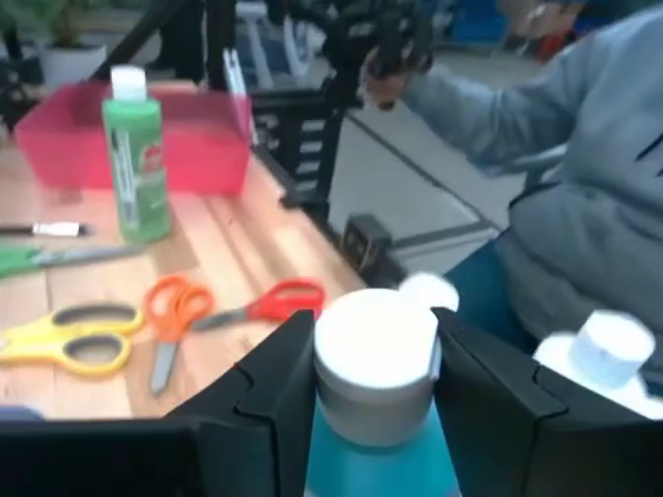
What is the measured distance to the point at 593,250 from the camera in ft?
2.27

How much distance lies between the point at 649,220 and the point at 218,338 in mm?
642

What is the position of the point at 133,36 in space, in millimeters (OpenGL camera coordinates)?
(-282, 302, -637)

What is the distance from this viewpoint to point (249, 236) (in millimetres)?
504

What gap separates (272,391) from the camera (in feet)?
0.21

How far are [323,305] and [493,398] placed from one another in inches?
14.23

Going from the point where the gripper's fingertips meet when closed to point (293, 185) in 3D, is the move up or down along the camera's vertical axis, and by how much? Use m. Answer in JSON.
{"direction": "up", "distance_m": 0.105}

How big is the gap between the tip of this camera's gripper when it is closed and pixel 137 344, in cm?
31.2

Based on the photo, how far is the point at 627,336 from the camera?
7.64 inches

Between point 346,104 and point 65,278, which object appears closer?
point 65,278

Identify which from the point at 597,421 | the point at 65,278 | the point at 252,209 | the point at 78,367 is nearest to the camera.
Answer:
the point at 597,421

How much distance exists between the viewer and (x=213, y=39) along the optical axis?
0.69 meters

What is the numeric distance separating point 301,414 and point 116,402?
11.90 inches

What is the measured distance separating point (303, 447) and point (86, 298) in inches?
14.85

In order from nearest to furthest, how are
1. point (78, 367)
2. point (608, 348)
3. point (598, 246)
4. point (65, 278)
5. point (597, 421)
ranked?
point (597, 421)
point (608, 348)
point (78, 367)
point (65, 278)
point (598, 246)

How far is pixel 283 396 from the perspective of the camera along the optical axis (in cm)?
6.6

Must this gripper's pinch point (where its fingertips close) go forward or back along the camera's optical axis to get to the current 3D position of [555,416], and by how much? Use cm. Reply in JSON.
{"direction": "back", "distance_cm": 5.1}

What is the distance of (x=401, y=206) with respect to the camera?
7.720 feet

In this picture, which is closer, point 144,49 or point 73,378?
point 73,378

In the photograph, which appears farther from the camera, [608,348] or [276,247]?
[276,247]

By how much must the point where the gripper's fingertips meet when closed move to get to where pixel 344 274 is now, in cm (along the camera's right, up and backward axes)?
(0.3, -0.7, -36.2)

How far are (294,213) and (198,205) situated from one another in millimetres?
117

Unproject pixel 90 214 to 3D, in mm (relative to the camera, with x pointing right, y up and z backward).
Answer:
(-268, 38, -497)

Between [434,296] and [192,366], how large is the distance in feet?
0.77

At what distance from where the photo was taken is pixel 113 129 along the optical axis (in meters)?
0.40

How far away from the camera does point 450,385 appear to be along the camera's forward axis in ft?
0.29

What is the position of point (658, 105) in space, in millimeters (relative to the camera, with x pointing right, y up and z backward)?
(485, 212, -654)
